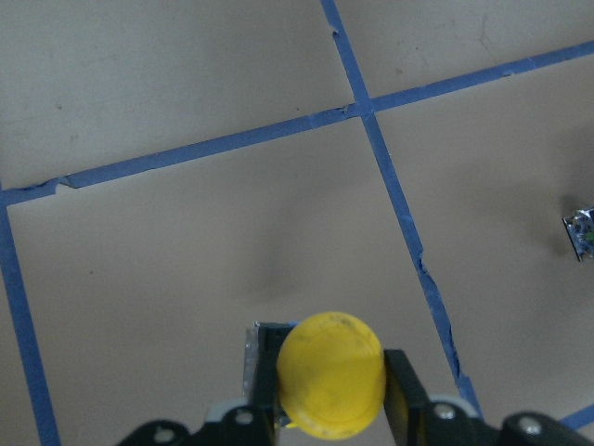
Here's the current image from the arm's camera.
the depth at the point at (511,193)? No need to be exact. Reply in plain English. The depth of the point at (511,193) is 12in.
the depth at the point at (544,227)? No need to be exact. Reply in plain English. The depth of the point at (544,227) is 12in.
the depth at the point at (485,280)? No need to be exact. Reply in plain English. The depth of the point at (485,280) is 11in.
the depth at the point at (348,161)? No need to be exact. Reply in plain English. The depth of the point at (348,161) is 11in.
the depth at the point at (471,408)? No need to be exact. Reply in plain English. The depth of the point at (471,408) is 10in.
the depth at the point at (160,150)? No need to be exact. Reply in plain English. The depth of the point at (160,150) is 11in.
